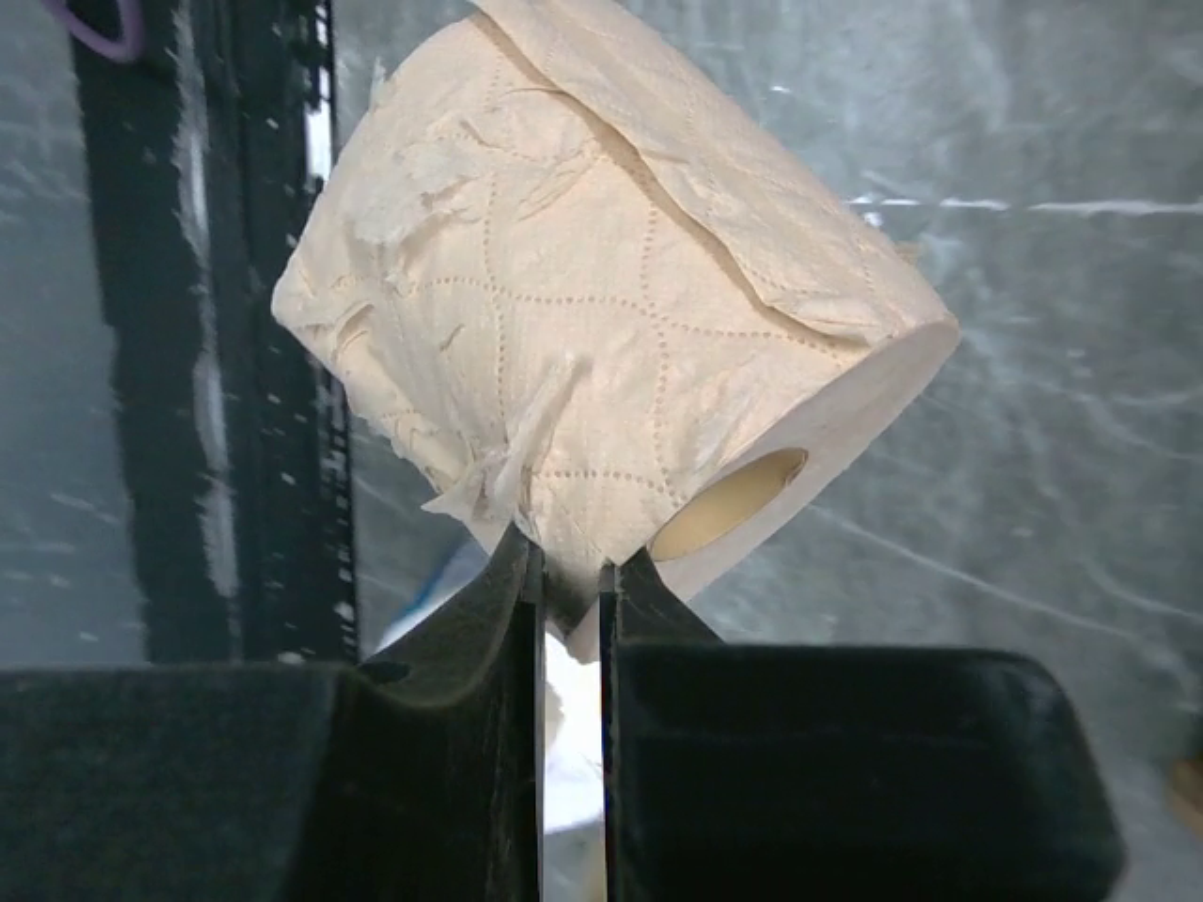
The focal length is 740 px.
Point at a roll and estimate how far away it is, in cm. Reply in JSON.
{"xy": [591, 299], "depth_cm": 12.5}
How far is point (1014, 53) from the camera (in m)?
0.33
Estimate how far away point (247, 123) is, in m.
0.34
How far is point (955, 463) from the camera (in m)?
0.37
